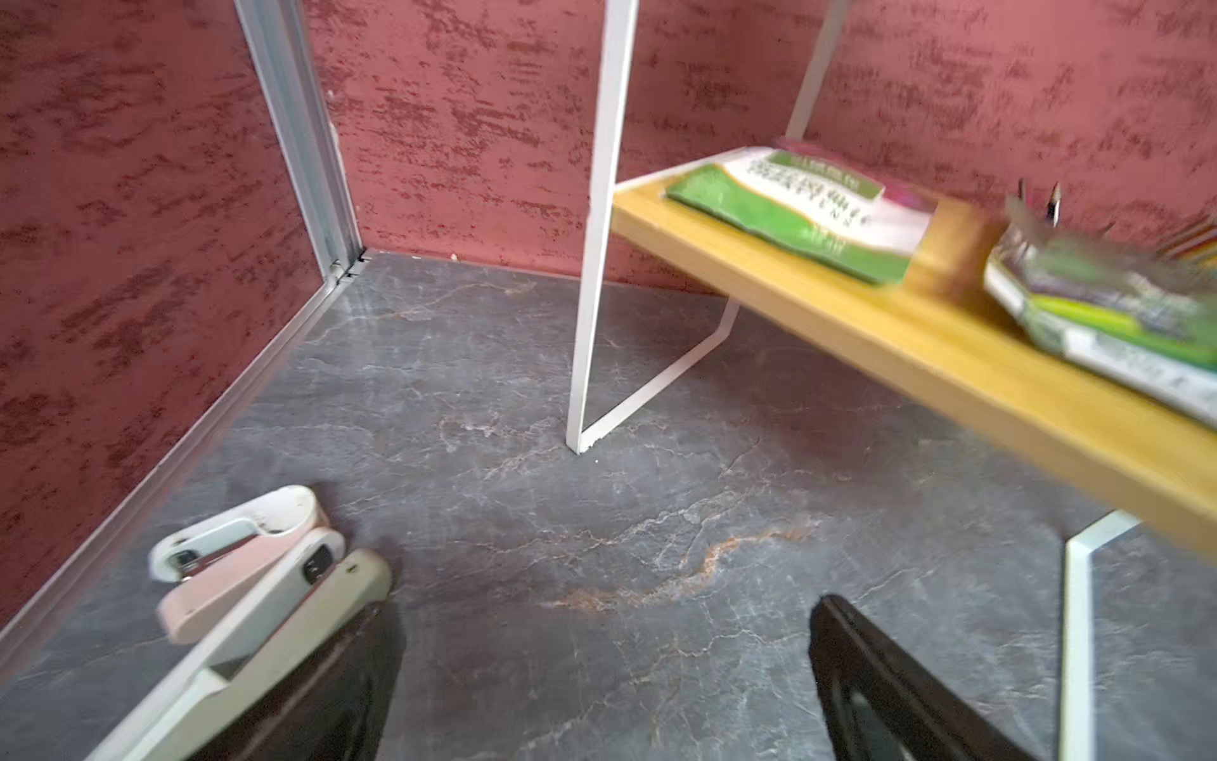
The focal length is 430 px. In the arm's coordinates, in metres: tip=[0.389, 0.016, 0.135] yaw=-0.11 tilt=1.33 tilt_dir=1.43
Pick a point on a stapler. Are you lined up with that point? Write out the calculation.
Stapler: pixel (251, 572)
Going straight down, the gripper lands at: (564, 756)
Offset right in the picture ≈ -0.145 m
Offset up in the picture ≈ 0.052 m
Picture right, in the arm's axes = (cos(yaw), sin(yaw)) = (cos(-0.11), sin(-0.11)) = (0.994, -0.110)
Picture up, in the arm's axes = (-sin(yaw), cos(yaw)) = (0.110, 0.994)
Move = offset right × picture right + offset up × picture up = -0.145 × (0.994, -0.110) + 0.052 × (0.110, 0.994) = (-0.138, 0.068) m
New position = tip + move = (0.389, 0.016) + (-0.138, 0.068) = (0.251, 0.084) m
Distance to move = √((-0.138)² + 0.068²) = 0.154 m
Lined up (within 0.02 m)? 0.154 ≥ 0.02, so no
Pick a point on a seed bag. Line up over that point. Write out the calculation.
Seed bag: pixel (1107, 309)
Going straight down, the gripper lands at: (564, 756)
Offset right in the picture ≈ 0.189 m
Offset up in the picture ≈ 0.099 m
Picture right, in the arm's axes = (cos(yaw), sin(yaw)) = (cos(-0.11), sin(-0.11)) = (0.994, -0.110)
Picture up, in the arm's axes = (-sin(yaw), cos(yaw)) = (0.110, 0.994)
Move = offset right × picture right + offset up × picture up = 0.189 × (0.994, -0.110) + 0.099 × (0.110, 0.994) = (0.199, 0.078) m
New position = tip + move = (0.389, 0.016) + (0.199, 0.078) = (0.588, 0.094) m
Distance to move = √(0.199² + 0.078²) = 0.214 m
Already lined up (within 0.02 m)? 0.214 ≥ 0.02, so no
